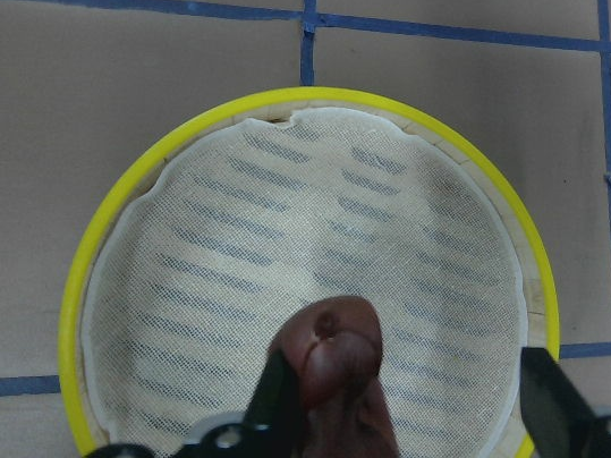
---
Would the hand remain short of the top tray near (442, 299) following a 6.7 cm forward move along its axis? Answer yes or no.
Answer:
Yes
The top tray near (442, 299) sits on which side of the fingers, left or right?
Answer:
right
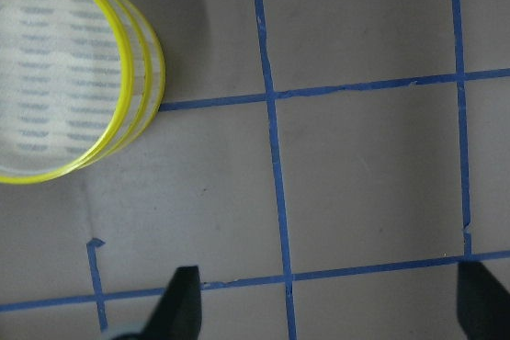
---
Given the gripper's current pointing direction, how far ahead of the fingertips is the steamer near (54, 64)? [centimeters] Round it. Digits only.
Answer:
28
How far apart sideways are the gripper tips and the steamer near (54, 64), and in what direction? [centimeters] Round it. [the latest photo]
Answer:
left 25
